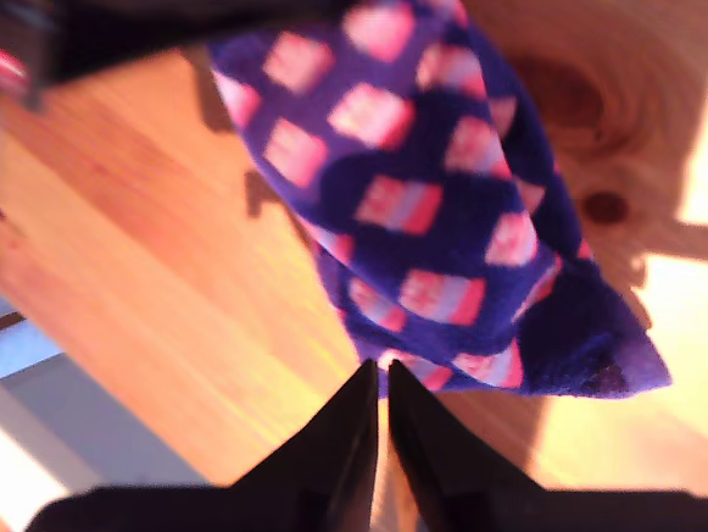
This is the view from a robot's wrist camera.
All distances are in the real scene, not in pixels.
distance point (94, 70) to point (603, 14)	14 centimeters
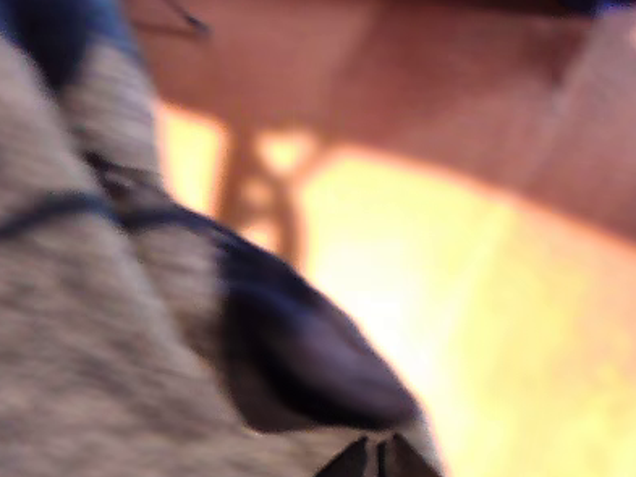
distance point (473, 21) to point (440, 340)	8 centimeters
